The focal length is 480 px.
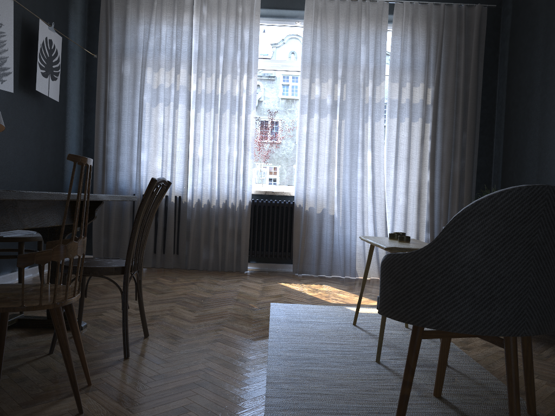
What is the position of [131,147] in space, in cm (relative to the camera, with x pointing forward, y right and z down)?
(483, -147, -69)

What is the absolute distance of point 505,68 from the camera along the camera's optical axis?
15.9 feet

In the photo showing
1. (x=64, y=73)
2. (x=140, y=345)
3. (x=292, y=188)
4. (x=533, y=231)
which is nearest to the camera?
(x=533, y=231)

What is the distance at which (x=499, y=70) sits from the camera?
4.99 metres

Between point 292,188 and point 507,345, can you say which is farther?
point 292,188

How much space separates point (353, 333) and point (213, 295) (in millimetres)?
1288

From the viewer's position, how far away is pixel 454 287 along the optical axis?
4.74 feet

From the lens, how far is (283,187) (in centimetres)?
522

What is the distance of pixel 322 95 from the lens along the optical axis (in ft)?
15.7

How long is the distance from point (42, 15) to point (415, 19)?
3.44 meters

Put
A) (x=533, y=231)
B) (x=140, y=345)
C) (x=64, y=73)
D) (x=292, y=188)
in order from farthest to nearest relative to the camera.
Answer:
1. (x=292, y=188)
2. (x=64, y=73)
3. (x=140, y=345)
4. (x=533, y=231)

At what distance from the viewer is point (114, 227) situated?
4866 millimetres

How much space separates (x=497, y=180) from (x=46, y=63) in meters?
4.35

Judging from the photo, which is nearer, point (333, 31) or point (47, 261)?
point (47, 261)

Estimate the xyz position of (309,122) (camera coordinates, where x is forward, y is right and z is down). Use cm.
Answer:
(479, 32, -93)

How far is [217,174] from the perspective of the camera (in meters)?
4.85

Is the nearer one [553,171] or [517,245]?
[517,245]

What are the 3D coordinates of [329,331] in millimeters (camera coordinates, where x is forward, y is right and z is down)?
(2728, 294, 659)

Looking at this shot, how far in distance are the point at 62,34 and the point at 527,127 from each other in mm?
4238

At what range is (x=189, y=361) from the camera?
2.14 m

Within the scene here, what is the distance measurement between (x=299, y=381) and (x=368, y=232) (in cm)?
301

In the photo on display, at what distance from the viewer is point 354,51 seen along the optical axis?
4817mm

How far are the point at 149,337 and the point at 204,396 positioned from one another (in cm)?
81
